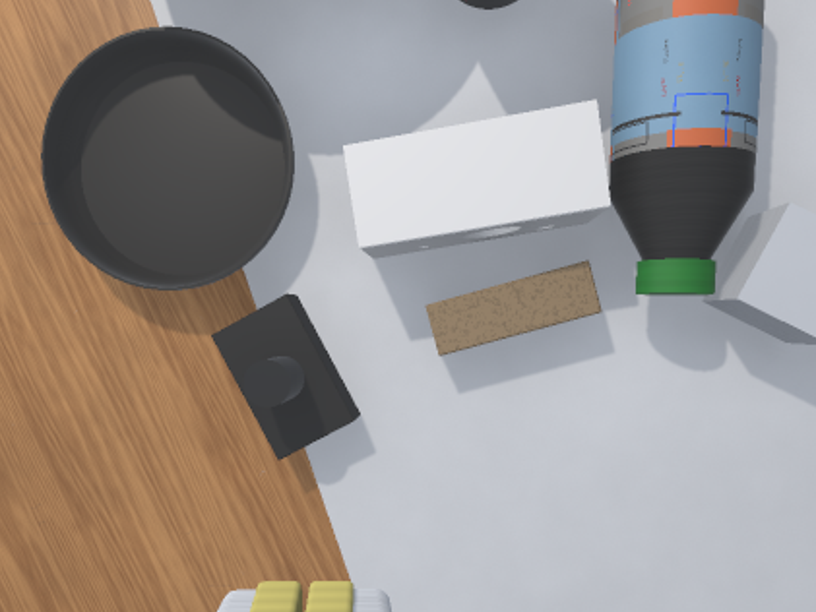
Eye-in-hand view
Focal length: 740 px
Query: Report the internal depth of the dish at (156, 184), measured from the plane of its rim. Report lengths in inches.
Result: 0.8 inches
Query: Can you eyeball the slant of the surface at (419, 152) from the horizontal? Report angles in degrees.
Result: 0°
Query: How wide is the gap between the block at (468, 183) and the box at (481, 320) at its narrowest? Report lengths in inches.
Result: 0.7 inches
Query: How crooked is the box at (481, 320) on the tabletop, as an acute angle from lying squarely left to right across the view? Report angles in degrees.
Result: 15°
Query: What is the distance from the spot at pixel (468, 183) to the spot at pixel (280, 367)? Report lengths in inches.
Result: 4.0 inches
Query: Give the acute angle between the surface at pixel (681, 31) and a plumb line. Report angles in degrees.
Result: 71°
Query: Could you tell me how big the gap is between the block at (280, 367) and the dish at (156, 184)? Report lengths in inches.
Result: 0.8 inches
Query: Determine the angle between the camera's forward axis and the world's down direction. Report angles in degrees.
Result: 4°
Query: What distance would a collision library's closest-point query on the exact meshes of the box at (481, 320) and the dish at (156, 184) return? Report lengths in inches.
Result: 2.9 inches
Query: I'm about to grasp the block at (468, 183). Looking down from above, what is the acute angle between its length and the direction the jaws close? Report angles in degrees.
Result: 9°
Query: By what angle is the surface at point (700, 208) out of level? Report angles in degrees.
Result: 29°
